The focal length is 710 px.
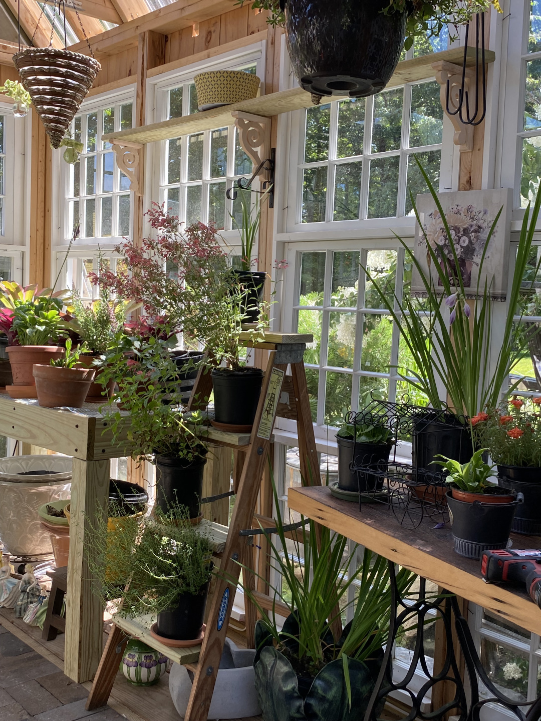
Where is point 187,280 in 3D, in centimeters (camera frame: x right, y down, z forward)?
(-26, -25, 220)

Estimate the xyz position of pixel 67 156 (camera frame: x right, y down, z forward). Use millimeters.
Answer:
(-981, -986, 3410)

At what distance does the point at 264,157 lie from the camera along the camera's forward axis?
10.6 feet

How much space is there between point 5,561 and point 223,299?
1985 mm

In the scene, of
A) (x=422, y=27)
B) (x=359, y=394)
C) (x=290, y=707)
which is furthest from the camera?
(x=359, y=394)

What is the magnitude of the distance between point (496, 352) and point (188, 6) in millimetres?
2459

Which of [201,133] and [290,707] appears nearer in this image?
[290,707]

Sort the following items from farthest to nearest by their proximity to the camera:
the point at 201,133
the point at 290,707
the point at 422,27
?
the point at 201,133, the point at 290,707, the point at 422,27

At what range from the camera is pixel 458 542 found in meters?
1.55

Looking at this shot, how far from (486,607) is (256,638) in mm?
1112

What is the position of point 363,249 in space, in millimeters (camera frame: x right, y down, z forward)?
(385, -462, 2926)

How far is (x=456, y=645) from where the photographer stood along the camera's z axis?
94.0 inches

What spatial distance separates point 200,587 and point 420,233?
1.44 metres

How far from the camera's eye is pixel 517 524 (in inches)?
67.6

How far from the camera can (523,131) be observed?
7.75 feet

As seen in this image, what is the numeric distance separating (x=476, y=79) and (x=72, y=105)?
5.01 feet

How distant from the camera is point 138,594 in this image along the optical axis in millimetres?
2154

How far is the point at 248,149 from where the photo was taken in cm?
317

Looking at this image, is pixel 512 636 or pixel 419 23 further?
pixel 512 636

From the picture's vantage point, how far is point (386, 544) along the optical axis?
1646mm

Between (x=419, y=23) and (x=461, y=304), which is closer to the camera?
(x=419, y=23)

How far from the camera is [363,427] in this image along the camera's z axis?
1.97 m

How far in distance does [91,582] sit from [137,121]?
8.87ft
